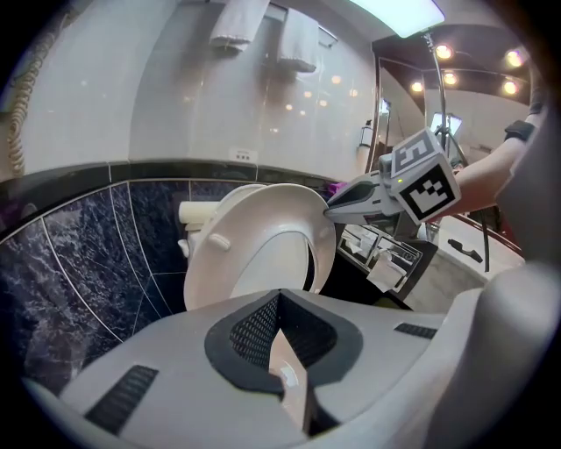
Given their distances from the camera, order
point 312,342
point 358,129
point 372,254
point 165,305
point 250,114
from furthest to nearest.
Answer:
point 358,129 → point 165,305 → point 372,254 → point 250,114 → point 312,342

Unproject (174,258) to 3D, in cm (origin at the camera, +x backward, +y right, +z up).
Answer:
(-47.0, -43.3, -15.1)

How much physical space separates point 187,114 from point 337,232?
74.1cm

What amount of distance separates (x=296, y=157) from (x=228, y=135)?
282mm

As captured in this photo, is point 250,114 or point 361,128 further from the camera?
point 361,128

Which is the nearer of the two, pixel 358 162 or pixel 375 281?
pixel 375 281

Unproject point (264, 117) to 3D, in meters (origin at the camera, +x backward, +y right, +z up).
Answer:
(-0.404, -0.047, 0.384)

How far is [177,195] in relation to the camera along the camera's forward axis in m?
0.393

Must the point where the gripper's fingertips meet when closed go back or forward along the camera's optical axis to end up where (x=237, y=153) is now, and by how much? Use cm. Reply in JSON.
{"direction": "forward", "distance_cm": 31.6}

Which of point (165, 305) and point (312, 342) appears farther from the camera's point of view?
point (165, 305)

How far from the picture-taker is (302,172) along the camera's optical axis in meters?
0.562

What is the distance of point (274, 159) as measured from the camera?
48.9 centimetres

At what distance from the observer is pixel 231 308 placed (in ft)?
0.254

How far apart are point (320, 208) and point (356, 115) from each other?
2.449 ft

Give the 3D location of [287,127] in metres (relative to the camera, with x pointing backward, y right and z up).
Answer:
(-0.453, 0.038, 0.373)

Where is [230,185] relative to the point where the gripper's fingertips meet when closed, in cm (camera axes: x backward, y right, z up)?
(-34.9, -18.0, 19.0)

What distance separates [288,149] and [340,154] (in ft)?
1.018

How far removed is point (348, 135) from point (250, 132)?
1.710 ft

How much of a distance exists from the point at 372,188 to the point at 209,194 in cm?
47.5

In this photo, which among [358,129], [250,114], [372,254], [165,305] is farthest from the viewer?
[358,129]

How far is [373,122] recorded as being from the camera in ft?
1.996

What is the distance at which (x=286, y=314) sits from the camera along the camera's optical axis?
0.094 meters

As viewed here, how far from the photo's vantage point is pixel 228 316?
2.65 inches

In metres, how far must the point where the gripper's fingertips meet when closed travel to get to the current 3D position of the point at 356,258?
0.505

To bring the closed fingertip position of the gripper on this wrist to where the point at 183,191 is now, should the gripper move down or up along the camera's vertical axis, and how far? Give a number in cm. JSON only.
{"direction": "up", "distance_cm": 16.2}

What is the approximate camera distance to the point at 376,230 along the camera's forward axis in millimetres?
414

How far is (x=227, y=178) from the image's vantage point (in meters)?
0.444
